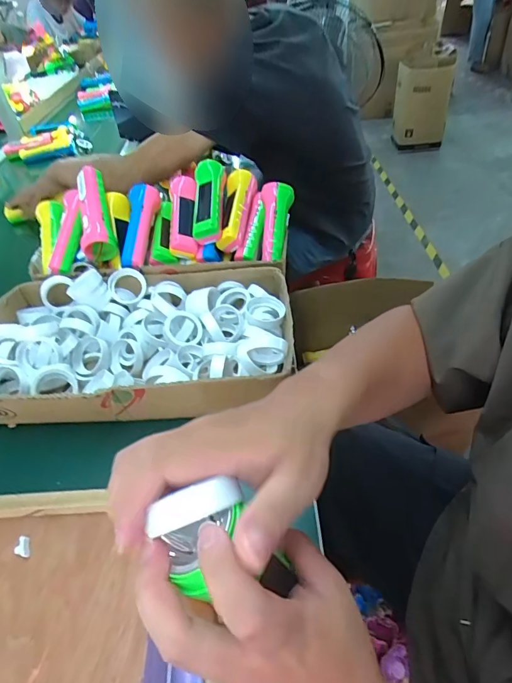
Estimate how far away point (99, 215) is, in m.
0.624
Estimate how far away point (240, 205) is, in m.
0.650
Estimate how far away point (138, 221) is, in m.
0.641
